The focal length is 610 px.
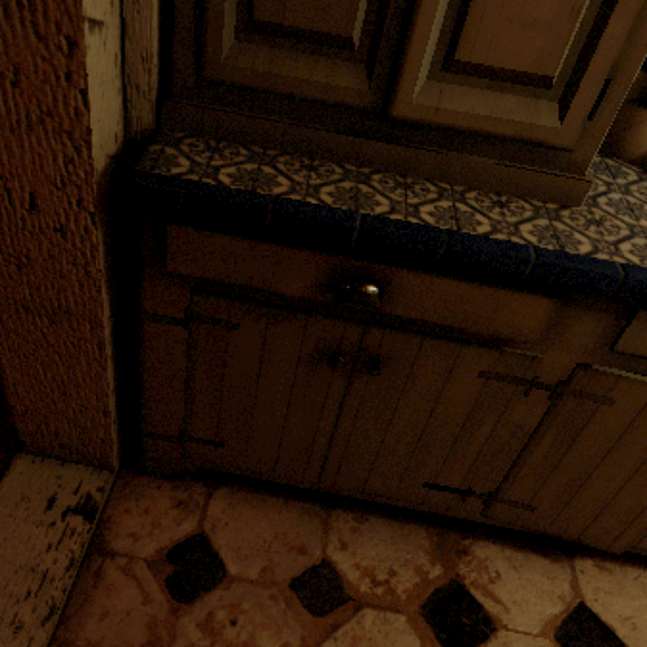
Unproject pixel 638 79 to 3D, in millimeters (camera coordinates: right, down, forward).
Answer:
(655, -515, 1267)

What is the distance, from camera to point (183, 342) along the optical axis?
1.13 m

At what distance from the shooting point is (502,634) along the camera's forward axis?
53.1 inches

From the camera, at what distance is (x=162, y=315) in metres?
1.08

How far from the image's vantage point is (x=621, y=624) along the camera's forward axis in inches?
55.6

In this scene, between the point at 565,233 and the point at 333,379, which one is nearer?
the point at 565,233

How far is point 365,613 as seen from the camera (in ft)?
4.35

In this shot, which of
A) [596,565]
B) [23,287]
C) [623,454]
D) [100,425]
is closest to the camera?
[23,287]

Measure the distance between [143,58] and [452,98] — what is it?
0.47m

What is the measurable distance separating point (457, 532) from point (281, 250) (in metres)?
0.89

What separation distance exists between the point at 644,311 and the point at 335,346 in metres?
0.49

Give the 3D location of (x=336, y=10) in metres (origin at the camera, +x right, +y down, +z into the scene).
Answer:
(0.02, -0.45, 0.83)

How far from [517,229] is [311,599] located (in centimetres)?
86

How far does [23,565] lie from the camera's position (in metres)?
1.23

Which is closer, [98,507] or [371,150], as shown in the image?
[371,150]

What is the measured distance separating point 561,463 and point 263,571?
64 cm

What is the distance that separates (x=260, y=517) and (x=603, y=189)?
98cm

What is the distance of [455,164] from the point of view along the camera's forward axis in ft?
3.21

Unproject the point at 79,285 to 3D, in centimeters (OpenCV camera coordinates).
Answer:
(-41, -7, 101)

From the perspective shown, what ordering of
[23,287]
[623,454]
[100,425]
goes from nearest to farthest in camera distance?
[23,287] → [623,454] → [100,425]

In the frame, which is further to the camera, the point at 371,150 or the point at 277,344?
the point at 277,344

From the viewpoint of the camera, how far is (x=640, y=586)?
148cm

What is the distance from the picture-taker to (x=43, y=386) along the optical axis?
121 cm
